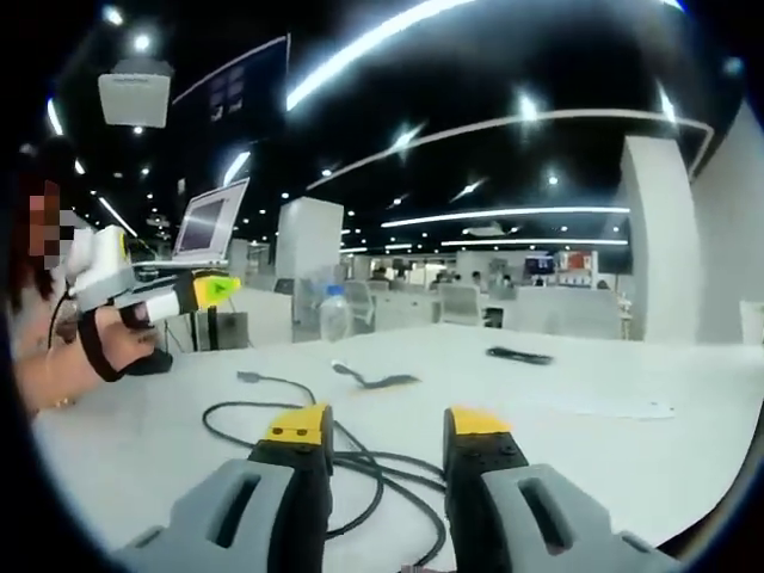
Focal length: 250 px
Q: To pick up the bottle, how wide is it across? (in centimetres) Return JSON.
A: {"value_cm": 5.6}
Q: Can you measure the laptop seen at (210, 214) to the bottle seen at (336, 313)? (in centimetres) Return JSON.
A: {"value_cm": 55.1}
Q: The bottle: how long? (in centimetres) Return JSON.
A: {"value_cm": 9.8}
